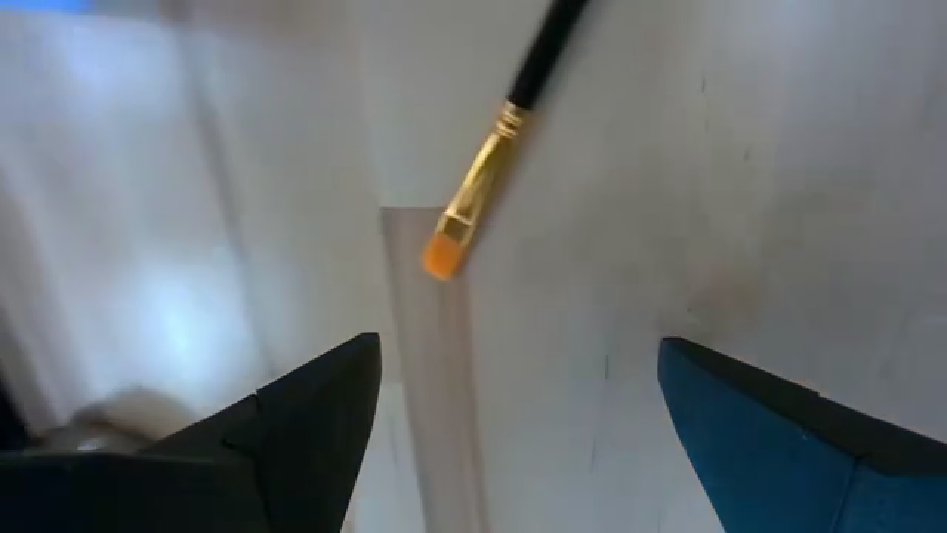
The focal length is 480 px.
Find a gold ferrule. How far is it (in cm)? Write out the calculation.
Location: (459, 222)
Edges: (451, 235), (520, 108)
Size in pixels = √((520 - 451)² + (235 - 108)²) = 145 px
True size ≈ 3.3 cm
Depth = focal length × true size / size in pixels = 480 × 3.3 / 145 = 10.9 cm
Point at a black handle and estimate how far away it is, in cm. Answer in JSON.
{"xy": [540, 67], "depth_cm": 9.6}
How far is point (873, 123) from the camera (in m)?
0.09
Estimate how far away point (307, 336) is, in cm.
14.3
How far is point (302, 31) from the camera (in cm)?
10.9
